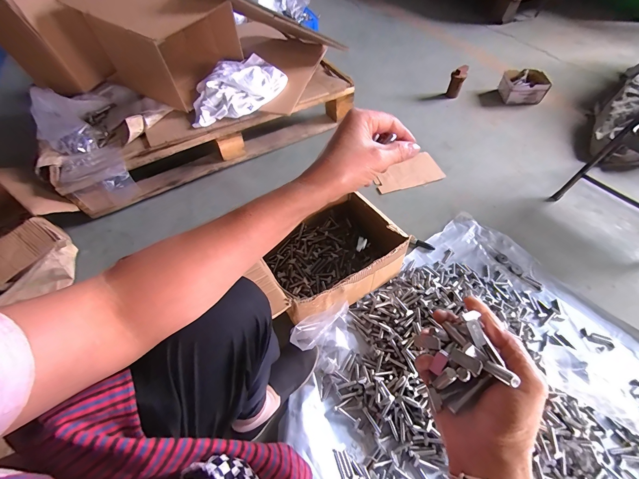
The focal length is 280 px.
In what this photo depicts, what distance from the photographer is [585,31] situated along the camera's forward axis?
5.472ft

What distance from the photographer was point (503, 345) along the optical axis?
234mm

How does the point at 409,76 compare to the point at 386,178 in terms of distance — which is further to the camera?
the point at 409,76

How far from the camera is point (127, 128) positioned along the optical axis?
94.1 cm

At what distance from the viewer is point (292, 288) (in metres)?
0.748

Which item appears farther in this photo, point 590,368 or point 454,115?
point 454,115

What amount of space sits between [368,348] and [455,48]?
4.949 feet

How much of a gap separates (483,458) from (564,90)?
177.1cm

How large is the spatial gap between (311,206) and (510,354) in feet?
0.674

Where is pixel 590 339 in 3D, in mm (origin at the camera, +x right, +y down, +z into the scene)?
(676, 249, 707)

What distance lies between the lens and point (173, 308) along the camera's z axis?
24.5 cm

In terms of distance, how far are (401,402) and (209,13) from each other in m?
1.268

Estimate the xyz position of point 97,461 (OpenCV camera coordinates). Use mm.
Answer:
(-197, 198, 252)

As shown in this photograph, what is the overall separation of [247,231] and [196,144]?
2.852ft

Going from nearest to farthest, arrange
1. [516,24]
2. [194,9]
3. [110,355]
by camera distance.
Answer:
[110,355] → [194,9] → [516,24]

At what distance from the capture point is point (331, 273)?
758mm

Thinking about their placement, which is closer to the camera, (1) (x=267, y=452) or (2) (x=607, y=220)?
(1) (x=267, y=452)

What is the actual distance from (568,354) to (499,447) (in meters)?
0.596

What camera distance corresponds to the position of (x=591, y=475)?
550 millimetres

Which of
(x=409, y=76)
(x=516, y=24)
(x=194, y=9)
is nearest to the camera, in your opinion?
(x=194, y=9)

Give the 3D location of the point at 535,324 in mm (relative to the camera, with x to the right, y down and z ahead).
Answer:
(555, 217, 726)

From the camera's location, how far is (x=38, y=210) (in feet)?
2.738

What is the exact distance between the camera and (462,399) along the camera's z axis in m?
0.233
